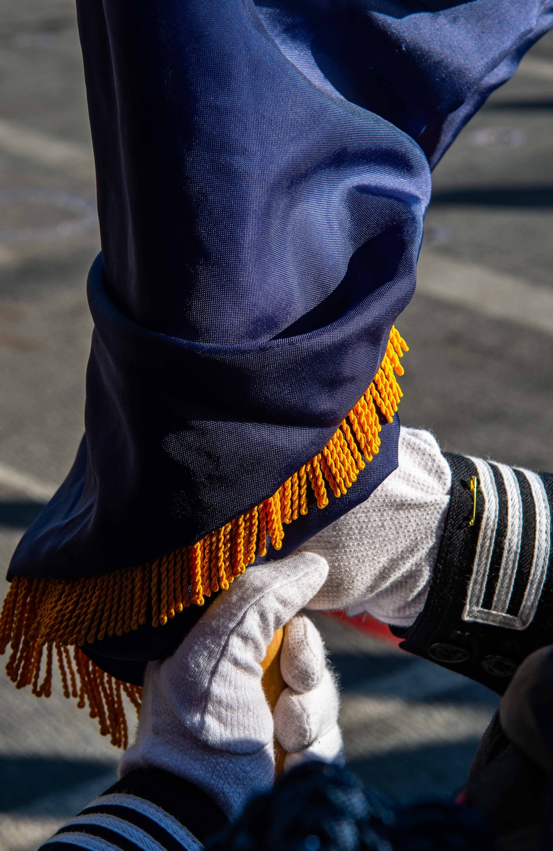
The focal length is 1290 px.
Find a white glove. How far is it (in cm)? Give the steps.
Pixel: (229, 688)
Edge pixels: (191, 781), (318, 555)
Size in the image = √((318 - 191)² + (781 - 555)²) = 259 px
Actual size ≈ 12.5 cm
Distance = focal length · actual size / size in the image = 1290 · 12.5 / 259 = 62.3 cm
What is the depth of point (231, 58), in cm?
55.7
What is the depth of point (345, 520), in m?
0.650
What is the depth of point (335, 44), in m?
0.609
